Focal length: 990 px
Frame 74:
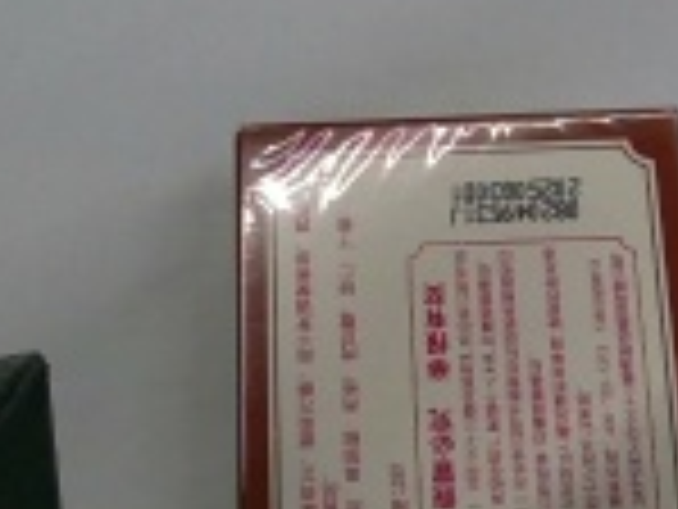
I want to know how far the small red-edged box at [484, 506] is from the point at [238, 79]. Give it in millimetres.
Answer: approx. 83 mm
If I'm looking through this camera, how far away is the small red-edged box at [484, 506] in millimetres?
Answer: approx. 118 mm
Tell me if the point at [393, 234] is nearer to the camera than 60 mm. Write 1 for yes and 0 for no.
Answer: 0
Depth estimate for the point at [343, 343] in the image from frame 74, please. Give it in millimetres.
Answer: approx. 126 mm
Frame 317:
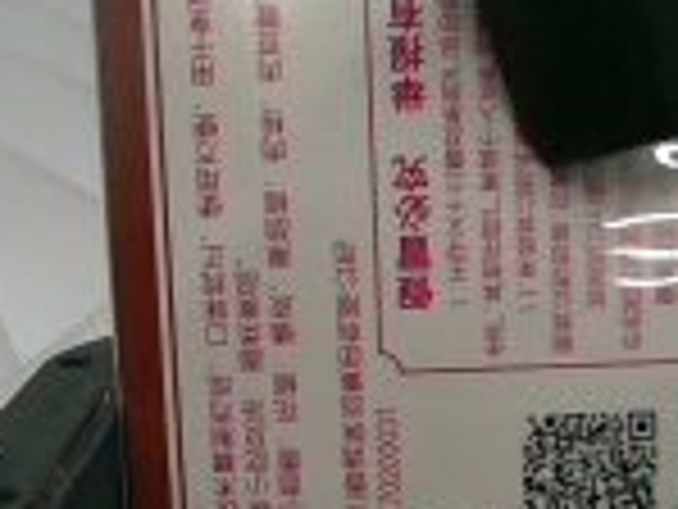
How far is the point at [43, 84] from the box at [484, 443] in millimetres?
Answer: approx. 220 mm
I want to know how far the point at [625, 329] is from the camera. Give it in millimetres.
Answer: approx. 71 mm
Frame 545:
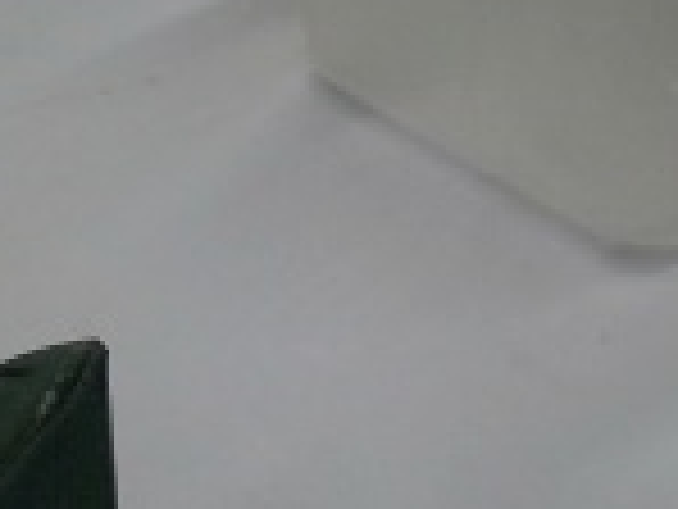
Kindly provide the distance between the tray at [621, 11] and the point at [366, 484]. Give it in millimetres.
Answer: approx. 101 mm
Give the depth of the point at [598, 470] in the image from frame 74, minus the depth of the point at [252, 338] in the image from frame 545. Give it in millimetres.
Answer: -102 mm
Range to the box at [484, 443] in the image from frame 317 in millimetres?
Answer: approx. 72 mm
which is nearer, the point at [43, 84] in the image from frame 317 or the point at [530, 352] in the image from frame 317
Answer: the point at [530, 352] in the image from frame 317
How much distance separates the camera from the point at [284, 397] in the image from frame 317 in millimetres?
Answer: approx. 73 mm
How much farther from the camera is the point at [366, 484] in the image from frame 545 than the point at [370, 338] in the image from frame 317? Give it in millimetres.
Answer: 118 mm
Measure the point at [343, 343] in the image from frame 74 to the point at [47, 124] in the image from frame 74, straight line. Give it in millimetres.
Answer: approx. 69 mm
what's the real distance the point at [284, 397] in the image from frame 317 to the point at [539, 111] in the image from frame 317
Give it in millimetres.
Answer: approx. 28 mm
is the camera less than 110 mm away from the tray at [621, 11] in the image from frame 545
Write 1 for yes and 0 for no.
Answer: 0
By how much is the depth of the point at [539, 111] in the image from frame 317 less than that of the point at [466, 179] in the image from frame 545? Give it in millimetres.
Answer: 182 mm
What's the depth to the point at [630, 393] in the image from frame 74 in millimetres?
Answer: approx. 121 mm
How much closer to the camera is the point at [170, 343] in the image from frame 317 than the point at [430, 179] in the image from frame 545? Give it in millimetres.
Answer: 182 mm
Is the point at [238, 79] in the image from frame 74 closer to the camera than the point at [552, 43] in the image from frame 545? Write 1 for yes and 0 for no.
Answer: 1
